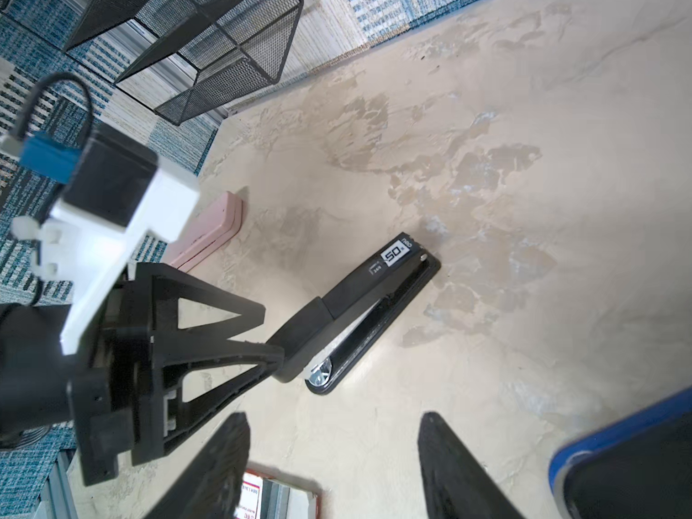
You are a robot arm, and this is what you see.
Measured from the camera, pixel column 397, row 366 is 241 mm away.
Of the two, pixel column 49, row 484 and pixel column 601, row 150, the farther is pixel column 49, row 484.
The straight-line distance between pixel column 397, row 366 and pixel column 144, row 281 is 184 mm.
For pixel column 608, row 209 versus pixel column 335, row 33, closer to the camera is pixel column 608, row 209.
Pixel column 328, row 408 lies at roughly 263 mm from the camera.
From the look of it, pixel column 144, row 281 is 181 mm from the camera.
